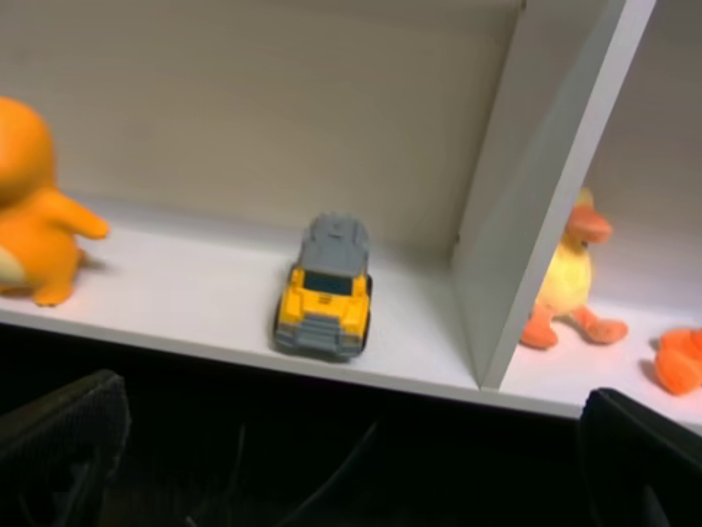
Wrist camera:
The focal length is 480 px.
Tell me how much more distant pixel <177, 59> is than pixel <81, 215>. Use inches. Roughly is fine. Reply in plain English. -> The difference in camera distance, pixel <177, 59> minus pixel <81, 215>, is 4 in.
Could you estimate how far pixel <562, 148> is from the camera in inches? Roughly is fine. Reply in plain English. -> Looking through the camera, pixel <562, 148> is about 10 in away.
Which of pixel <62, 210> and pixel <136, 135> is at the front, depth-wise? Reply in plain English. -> In the depth comparison of pixel <62, 210> and pixel <136, 135>, the closer one is pixel <62, 210>.
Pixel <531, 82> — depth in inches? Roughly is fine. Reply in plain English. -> From the look of it, pixel <531, 82> is 12 in from the camera.
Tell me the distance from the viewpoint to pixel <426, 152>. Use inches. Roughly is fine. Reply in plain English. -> From the lens, pixel <426, 152> is about 17 in away.
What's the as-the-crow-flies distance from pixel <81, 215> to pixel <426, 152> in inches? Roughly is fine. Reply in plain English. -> The distance separating pixel <81, 215> and pixel <426, 152> is roughly 11 in.
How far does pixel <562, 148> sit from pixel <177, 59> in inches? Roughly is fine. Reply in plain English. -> The distance separating pixel <177, 59> and pixel <562, 148> is roughly 13 in.
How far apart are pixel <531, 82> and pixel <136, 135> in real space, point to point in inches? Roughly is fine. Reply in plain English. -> Pixel <136, 135> lies at a distance from pixel <531, 82> of about 14 in.
